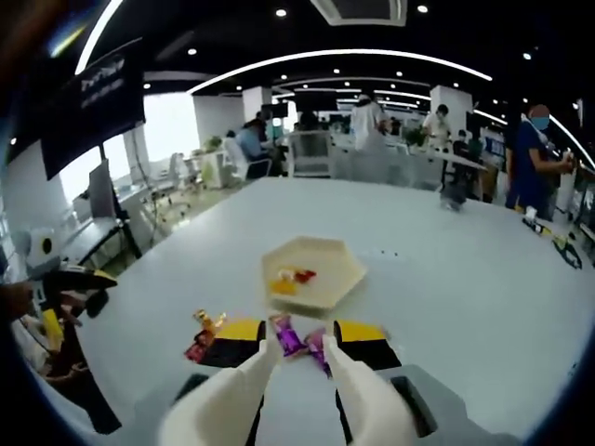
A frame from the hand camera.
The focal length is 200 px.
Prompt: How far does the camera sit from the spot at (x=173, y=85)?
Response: About 317.1 cm.

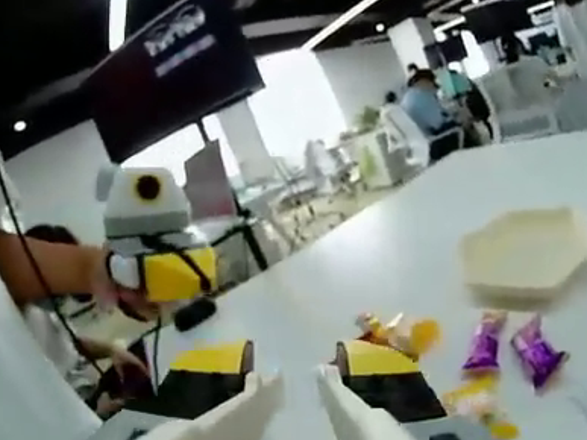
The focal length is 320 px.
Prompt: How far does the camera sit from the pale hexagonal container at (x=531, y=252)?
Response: About 35.3 cm.

